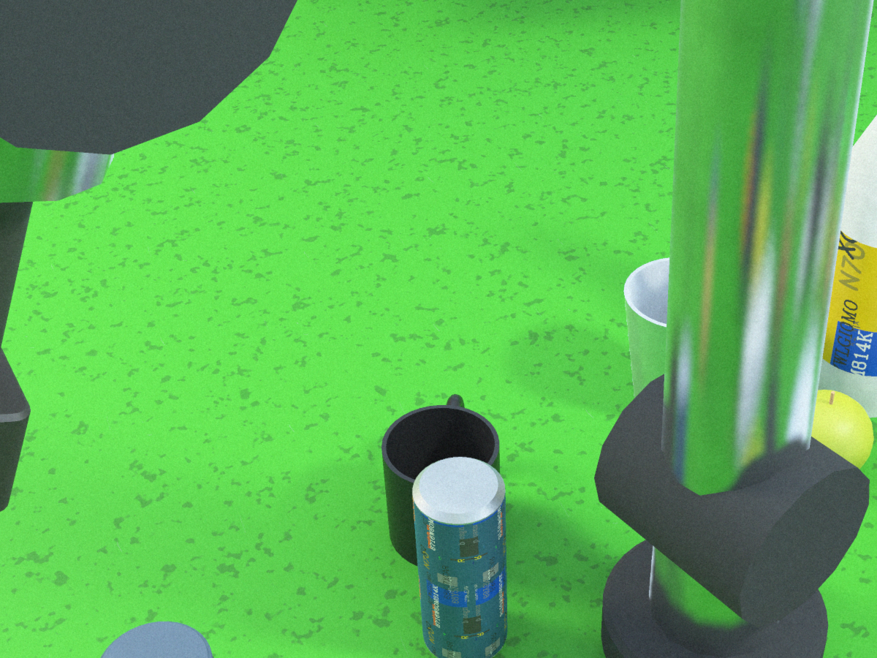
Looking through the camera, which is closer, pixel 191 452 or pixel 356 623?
pixel 356 623

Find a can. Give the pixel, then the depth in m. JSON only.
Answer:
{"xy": [461, 557], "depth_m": 0.773}

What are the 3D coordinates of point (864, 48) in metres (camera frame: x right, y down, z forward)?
(0.177, -0.117, 0.566)

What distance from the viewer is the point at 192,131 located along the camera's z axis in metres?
1.362

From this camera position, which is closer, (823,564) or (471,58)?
(823,564)

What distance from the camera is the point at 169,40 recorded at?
305mm

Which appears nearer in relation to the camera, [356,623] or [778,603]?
[778,603]

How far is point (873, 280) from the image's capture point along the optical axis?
3.028 feet

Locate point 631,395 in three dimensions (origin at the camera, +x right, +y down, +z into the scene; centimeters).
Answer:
(14.5, 5.0, 102.7)

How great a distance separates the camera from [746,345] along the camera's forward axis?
0.643m

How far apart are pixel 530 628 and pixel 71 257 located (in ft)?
1.865

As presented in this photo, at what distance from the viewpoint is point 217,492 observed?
0.965 m

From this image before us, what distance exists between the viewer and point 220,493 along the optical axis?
0.964m

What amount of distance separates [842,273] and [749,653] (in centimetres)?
28.6

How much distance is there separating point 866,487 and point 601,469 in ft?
0.471

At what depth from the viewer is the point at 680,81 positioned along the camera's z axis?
1.935ft

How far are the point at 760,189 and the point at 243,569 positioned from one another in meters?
0.473

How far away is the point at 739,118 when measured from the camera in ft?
1.863
